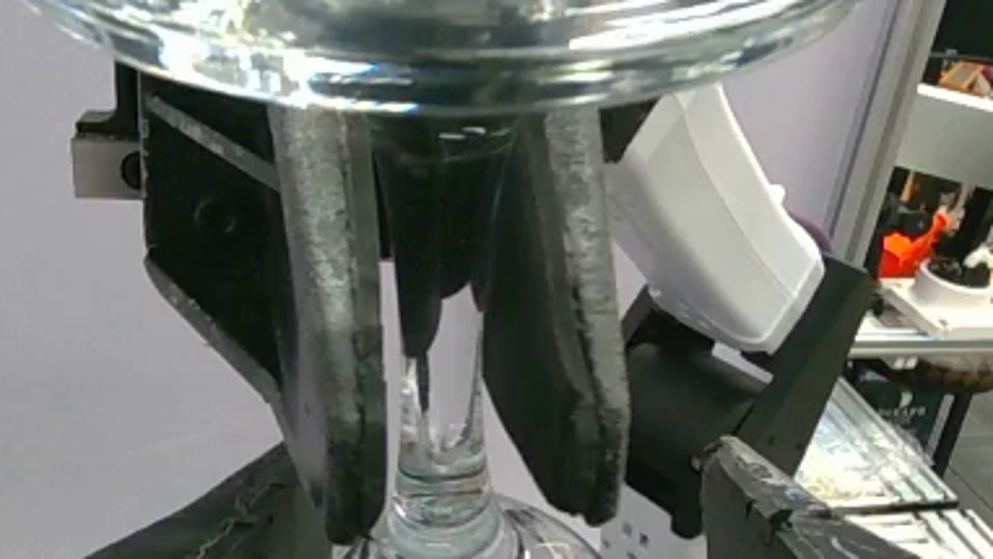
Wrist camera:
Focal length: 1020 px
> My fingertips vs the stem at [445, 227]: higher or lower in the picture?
lower
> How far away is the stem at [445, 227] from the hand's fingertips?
0.050 meters
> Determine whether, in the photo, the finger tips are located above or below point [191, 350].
below
